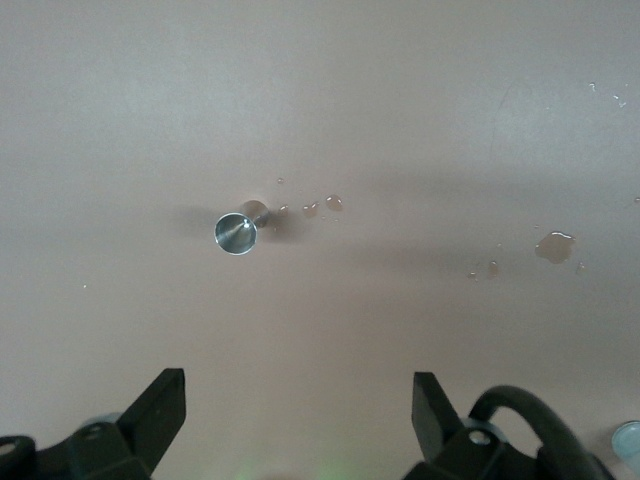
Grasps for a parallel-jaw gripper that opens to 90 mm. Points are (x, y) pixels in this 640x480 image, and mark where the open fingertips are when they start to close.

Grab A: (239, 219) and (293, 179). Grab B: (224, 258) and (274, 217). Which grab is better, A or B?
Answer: B

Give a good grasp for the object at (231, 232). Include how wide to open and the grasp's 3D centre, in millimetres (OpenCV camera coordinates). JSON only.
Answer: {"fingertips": [[218, 208], [262, 247]], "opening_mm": 69, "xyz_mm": [-97, -19, 461]}

